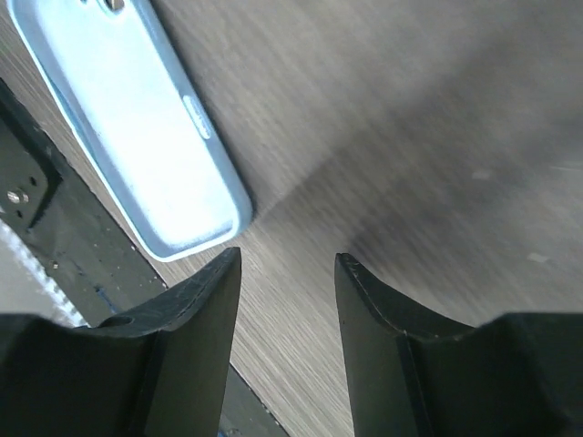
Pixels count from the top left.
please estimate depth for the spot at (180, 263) Approximately 21 cm.
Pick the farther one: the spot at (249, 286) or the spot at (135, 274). It's the spot at (135, 274).
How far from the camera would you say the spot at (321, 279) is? Its depth is about 17 cm.
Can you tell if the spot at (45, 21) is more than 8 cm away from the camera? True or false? True
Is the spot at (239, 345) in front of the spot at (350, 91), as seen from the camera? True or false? False
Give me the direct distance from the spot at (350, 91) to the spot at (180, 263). 14 cm
